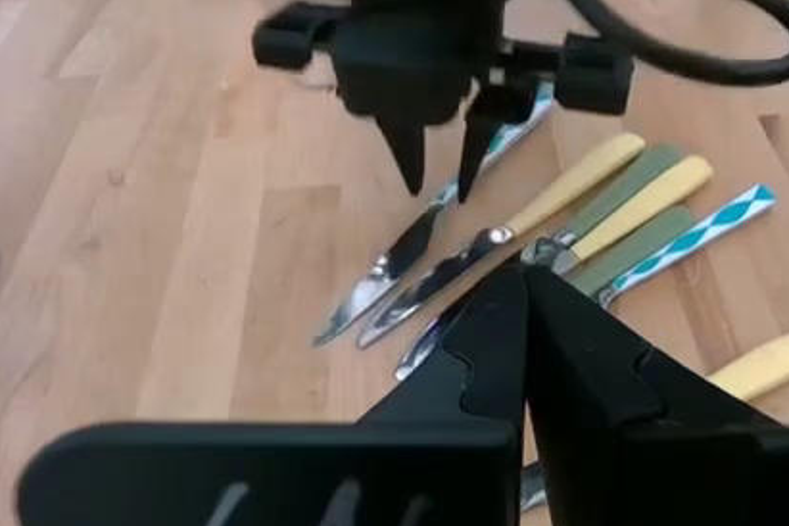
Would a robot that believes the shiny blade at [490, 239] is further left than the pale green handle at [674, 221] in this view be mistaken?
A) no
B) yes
A
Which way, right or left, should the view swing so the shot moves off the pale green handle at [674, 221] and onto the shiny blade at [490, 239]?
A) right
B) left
B
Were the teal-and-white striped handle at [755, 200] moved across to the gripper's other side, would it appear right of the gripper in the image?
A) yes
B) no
B
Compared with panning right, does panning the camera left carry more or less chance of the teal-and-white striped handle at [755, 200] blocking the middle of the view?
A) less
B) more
A
